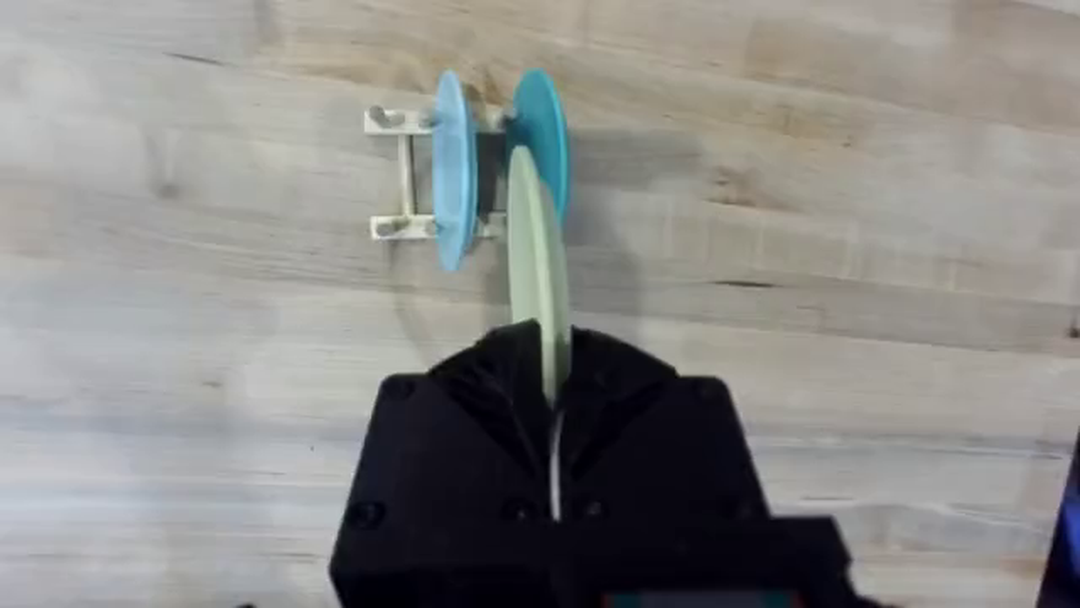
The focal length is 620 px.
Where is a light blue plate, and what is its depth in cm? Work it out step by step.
Pixel: (456, 127)
Opposite edges: (454, 75), (454, 269)
Size in pixels = 269 - 75 = 194 px
Physical size ≈ 10.6 cm
Depth = focal length × physical size / size in pixels = 620 × 10.6 / 194 = 33.9 cm
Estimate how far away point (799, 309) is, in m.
0.48
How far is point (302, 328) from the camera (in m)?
0.42
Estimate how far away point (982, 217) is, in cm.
50.0
